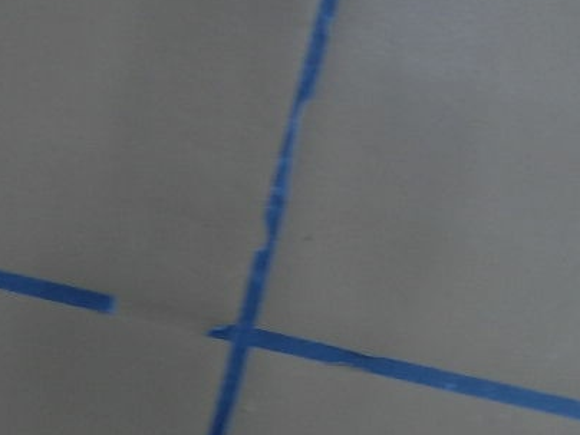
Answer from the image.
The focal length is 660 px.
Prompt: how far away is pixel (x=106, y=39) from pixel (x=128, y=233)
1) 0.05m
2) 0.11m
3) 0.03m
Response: 2) 0.11m

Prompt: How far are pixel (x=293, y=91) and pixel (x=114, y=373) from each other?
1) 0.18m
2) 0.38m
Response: 1) 0.18m

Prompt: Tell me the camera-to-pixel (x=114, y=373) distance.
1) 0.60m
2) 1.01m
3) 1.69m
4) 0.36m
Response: 4) 0.36m

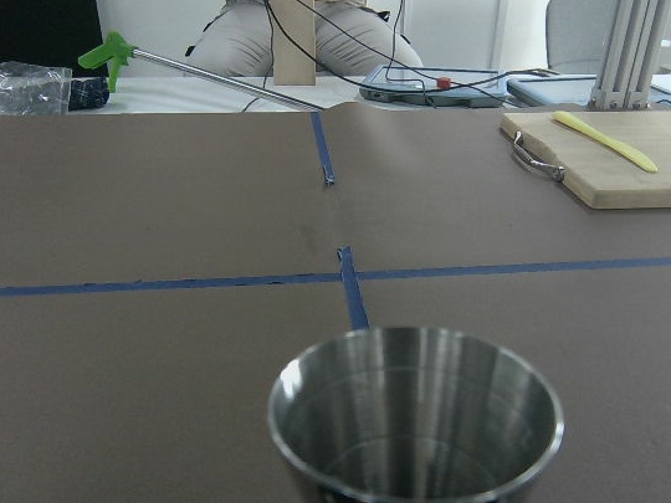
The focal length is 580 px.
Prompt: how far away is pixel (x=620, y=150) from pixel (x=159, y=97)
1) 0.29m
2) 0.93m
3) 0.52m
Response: 2) 0.93m

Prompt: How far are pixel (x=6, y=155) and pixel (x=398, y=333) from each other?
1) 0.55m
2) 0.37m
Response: 1) 0.55m

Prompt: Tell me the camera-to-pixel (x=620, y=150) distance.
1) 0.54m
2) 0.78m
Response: 1) 0.54m

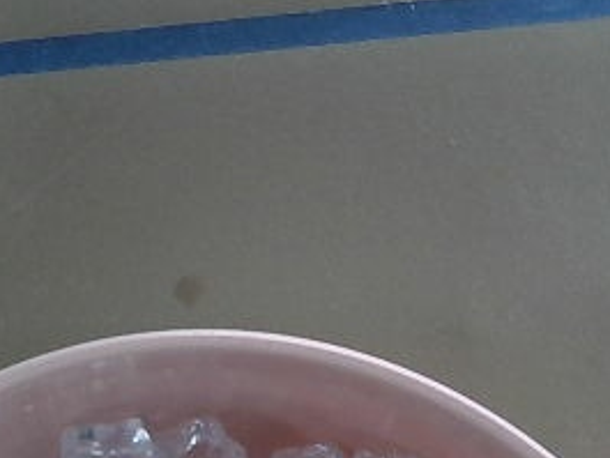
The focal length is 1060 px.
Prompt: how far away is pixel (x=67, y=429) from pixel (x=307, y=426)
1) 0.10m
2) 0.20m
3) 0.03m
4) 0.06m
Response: 4) 0.06m

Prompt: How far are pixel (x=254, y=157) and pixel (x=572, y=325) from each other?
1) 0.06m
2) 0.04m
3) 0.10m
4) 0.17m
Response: 3) 0.10m

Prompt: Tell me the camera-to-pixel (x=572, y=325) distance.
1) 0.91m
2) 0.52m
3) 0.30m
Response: 3) 0.30m

